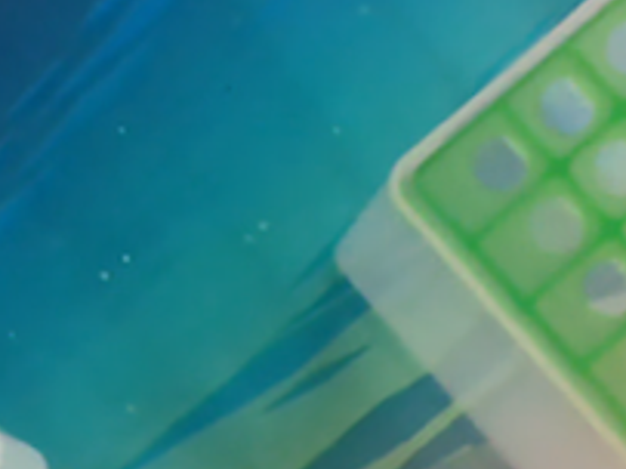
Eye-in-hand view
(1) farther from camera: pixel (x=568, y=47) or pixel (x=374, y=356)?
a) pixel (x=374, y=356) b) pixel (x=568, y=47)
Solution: a)
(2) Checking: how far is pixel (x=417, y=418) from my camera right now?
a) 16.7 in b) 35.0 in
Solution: a)
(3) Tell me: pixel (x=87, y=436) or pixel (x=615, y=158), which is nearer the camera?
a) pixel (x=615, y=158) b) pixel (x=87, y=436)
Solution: a)
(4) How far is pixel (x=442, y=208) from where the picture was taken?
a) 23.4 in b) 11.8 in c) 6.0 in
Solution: b)
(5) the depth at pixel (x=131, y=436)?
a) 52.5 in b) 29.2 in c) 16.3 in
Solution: c)
